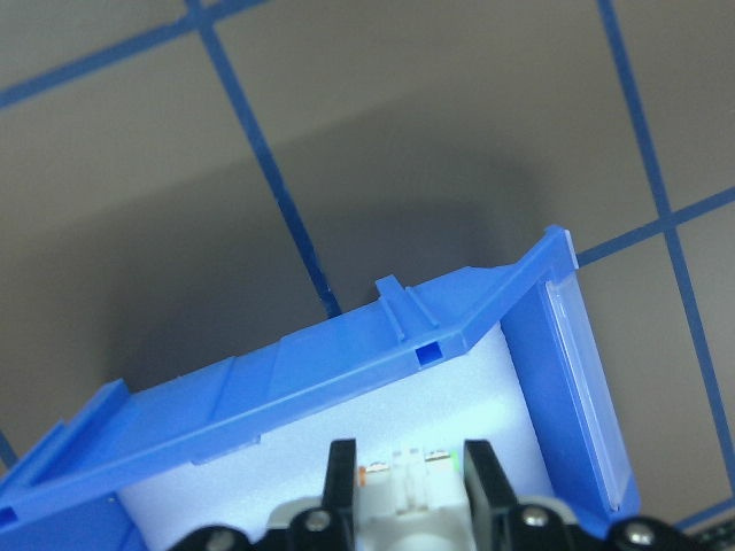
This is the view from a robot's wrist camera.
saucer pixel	saucer not found
